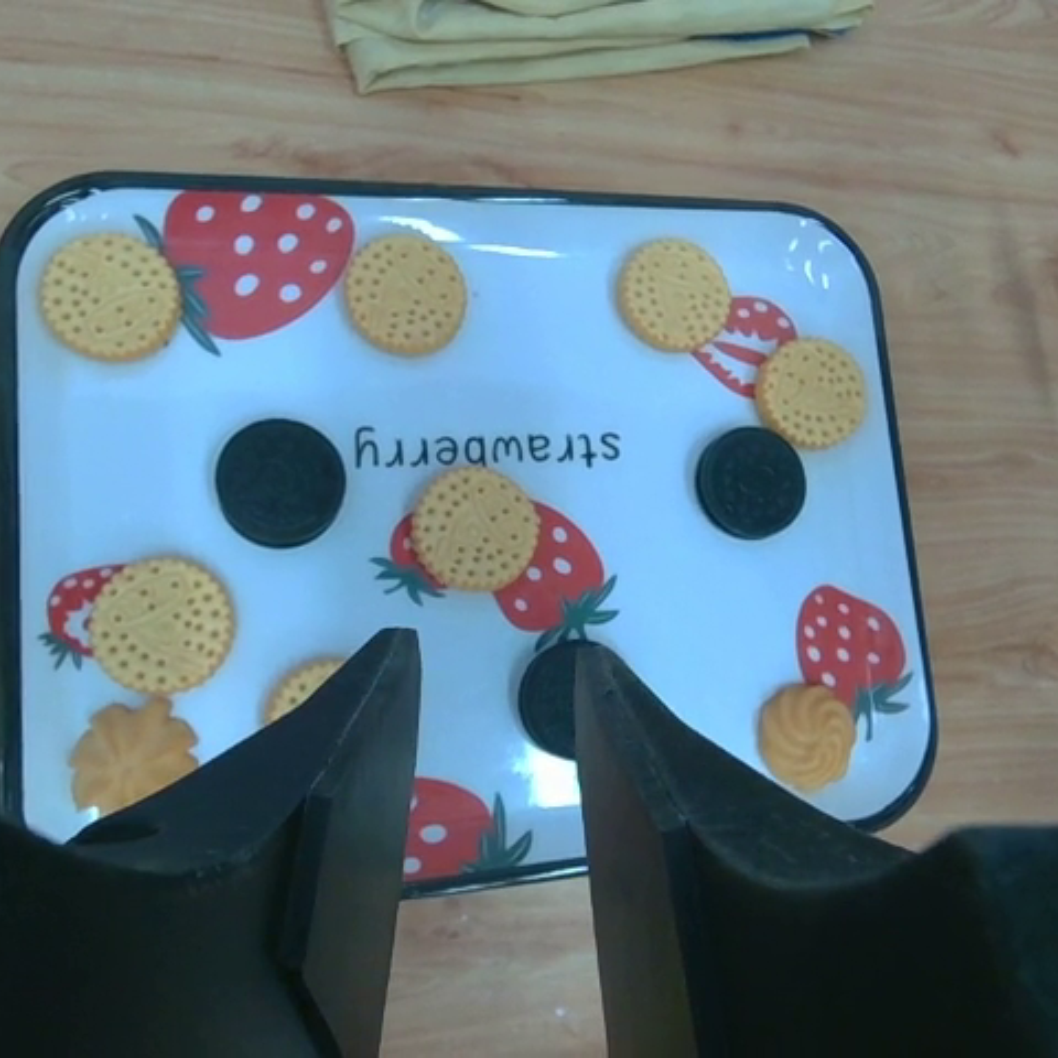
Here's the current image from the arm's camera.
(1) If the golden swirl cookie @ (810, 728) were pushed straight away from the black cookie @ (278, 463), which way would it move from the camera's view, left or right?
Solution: right
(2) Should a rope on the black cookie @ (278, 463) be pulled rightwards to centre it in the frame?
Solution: yes
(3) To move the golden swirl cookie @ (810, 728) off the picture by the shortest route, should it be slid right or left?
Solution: right
